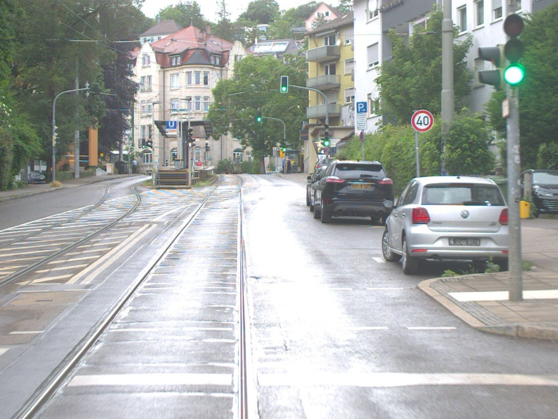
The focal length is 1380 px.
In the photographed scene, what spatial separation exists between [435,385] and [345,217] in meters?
25.6

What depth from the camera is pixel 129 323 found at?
595 inches

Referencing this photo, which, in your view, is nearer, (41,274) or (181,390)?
(181,390)

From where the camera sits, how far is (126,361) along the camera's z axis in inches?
474

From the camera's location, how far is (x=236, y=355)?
1231 centimetres

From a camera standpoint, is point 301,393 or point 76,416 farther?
point 301,393

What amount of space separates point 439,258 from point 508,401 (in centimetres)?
985

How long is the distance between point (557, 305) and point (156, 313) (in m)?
4.69

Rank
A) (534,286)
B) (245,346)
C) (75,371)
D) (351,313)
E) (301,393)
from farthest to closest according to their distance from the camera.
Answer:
(534,286) → (351,313) → (245,346) → (75,371) → (301,393)

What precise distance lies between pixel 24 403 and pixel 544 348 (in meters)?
5.30

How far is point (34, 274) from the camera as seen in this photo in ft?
72.7

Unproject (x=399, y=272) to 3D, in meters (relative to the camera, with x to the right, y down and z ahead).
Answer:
(1.92, 1.00, 21.93)

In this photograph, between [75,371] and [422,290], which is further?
[422,290]

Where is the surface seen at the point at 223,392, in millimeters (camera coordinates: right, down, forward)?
(-418, 1369, 10378)

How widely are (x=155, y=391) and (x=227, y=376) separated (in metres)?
0.98

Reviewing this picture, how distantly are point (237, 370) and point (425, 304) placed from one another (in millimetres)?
5806

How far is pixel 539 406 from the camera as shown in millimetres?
9786

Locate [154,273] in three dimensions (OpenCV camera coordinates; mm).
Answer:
(-1972, 1003, 21789)

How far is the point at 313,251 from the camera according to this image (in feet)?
89.3

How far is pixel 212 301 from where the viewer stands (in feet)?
57.6

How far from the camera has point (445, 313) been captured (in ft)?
52.7

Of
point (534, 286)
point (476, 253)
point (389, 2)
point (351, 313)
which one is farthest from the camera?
point (389, 2)

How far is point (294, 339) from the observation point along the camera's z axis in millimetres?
13656
